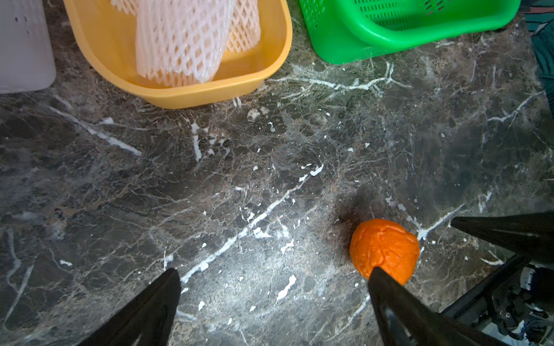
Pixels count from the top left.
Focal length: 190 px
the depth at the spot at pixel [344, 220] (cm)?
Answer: 25.3 cm.
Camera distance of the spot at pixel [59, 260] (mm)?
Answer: Depth: 172 mm.
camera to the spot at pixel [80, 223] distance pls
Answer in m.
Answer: 0.178 m.
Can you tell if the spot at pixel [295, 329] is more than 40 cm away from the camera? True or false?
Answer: false
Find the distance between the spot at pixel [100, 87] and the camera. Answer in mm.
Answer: Somewhere near 189 mm.
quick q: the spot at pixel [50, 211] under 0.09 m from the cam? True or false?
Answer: false
